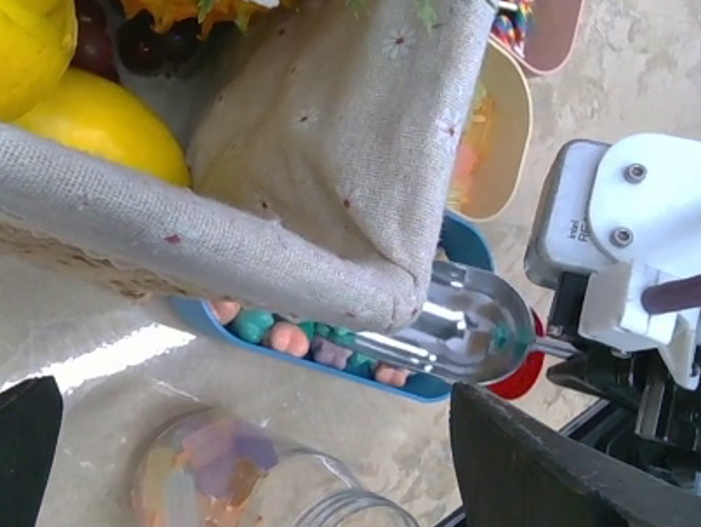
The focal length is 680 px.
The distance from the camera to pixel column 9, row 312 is 0.268 m.
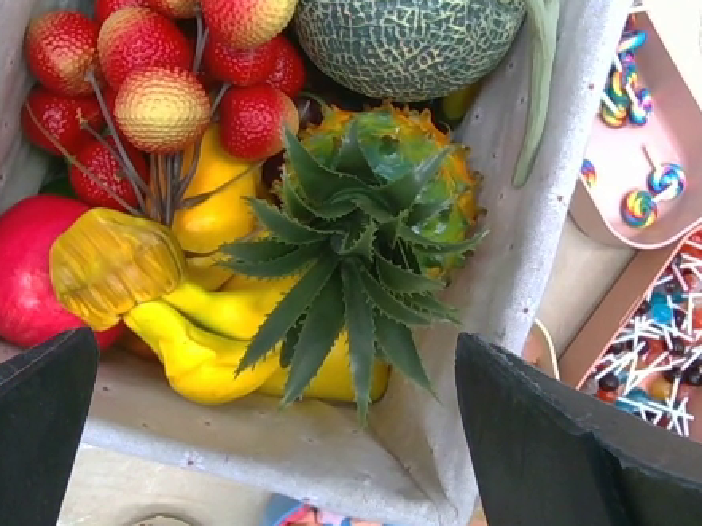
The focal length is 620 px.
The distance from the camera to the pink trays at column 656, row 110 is 0.454 m.
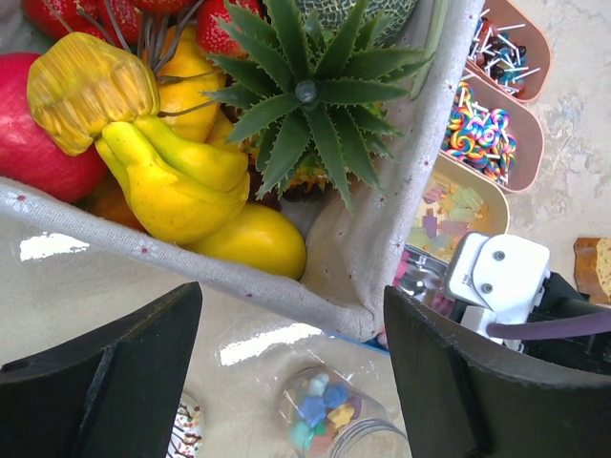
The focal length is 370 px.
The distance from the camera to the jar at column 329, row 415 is 0.269 m.
